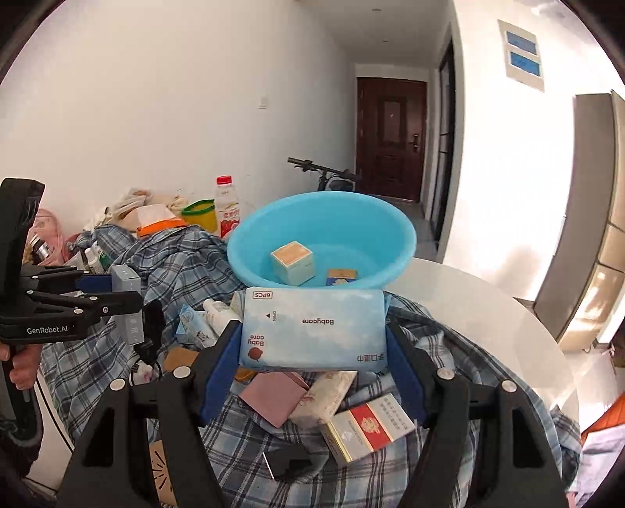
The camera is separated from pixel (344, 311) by 11.4 cm.
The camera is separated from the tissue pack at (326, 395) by 21.3 cm.
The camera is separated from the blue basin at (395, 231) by 40.0 cm.
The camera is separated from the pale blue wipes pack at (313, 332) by 10.9 cm.
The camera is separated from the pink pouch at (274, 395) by 23.7 cm.
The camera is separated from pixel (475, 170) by 119.5 cm.
